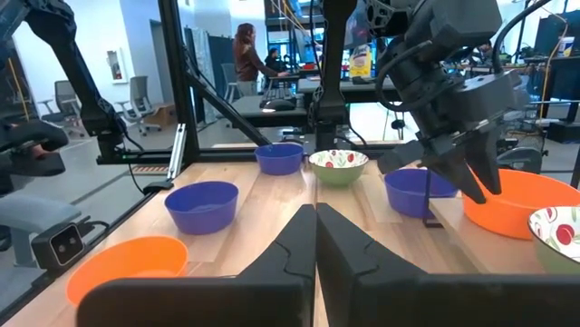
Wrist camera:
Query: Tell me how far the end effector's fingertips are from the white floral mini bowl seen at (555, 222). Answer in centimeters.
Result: Approx. 28.9 centimetres.
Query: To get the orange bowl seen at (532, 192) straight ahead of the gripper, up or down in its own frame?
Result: Down.
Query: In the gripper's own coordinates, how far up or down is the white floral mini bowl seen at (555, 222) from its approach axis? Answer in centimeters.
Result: Down by 8.8 centimetres.
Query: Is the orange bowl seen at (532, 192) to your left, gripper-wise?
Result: No.
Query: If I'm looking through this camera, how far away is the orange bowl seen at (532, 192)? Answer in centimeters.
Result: Approx. 37.9 centimetres.
